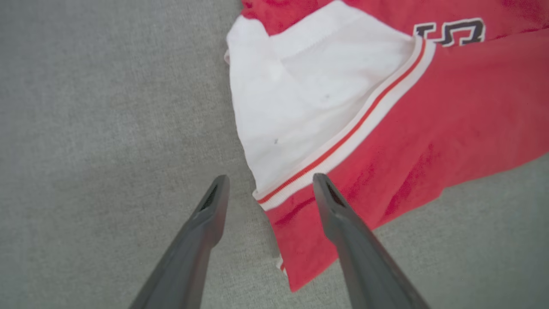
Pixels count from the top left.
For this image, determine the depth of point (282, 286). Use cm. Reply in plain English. The depth is 16.3 centimetres.
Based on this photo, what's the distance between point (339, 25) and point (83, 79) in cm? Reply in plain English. Around 23.7 centimetres, point to point.
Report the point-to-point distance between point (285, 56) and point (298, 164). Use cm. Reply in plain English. ~9.1 centimetres
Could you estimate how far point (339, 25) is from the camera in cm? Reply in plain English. It's 17.9 centimetres away.
